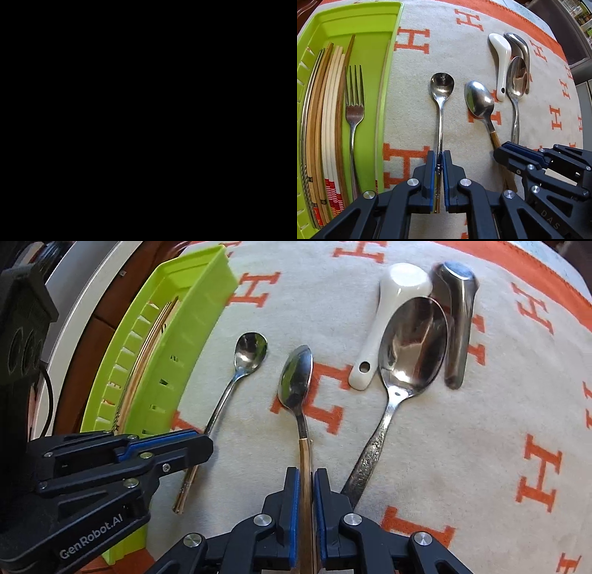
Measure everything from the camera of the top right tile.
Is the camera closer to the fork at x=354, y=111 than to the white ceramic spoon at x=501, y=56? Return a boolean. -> True
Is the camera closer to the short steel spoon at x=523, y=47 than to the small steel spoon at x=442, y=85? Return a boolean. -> False
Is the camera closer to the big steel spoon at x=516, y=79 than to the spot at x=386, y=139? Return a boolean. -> False
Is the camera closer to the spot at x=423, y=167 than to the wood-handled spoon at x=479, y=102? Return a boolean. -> True
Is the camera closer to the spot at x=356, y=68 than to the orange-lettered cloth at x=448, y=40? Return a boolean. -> True
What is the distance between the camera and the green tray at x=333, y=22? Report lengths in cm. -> I'd say 9.9 cm.
